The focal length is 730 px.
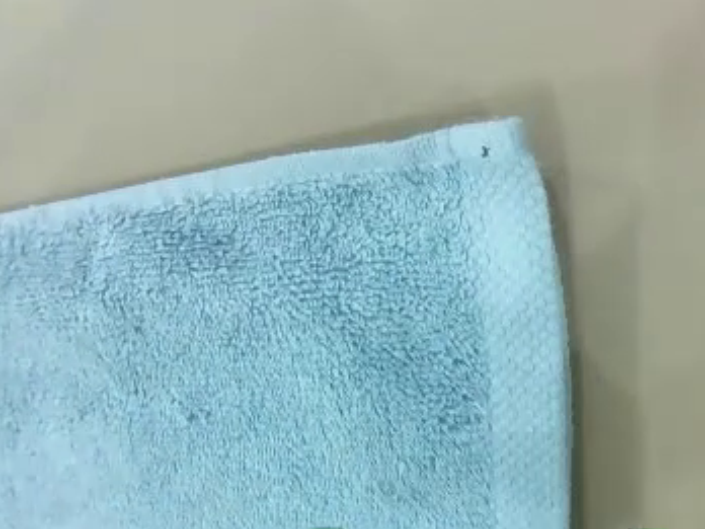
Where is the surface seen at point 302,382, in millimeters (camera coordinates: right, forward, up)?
(-12, 177, -28)

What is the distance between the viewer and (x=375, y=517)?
17.4 cm

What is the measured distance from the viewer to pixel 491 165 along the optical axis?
0.156m

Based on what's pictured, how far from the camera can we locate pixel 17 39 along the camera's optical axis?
0.685 ft

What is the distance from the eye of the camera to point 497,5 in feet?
0.508

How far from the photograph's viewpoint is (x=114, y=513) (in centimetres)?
20.6

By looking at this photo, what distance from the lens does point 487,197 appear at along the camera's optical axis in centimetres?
15.7

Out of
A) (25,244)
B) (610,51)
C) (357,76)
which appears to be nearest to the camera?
(610,51)

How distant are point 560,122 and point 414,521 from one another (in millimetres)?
99

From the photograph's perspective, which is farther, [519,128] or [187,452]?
[187,452]

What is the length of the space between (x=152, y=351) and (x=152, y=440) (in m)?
0.026

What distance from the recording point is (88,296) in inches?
7.95

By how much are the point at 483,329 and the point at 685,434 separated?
0.051 meters

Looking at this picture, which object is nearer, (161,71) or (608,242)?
(608,242)

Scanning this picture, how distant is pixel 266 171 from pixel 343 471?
2.97 inches

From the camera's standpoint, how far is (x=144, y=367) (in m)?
0.196

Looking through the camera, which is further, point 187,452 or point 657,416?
point 187,452

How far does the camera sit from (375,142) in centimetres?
16.8

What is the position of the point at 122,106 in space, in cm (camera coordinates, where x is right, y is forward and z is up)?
(-6.4, 19.4, 4.4)

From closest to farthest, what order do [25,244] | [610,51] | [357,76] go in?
1. [610,51]
2. [357,76]
3. [25,244]

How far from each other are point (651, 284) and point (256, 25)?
11.2 centimetres

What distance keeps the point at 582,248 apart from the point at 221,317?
90 mm

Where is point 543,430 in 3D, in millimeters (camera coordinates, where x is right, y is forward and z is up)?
(42, 156, -37)
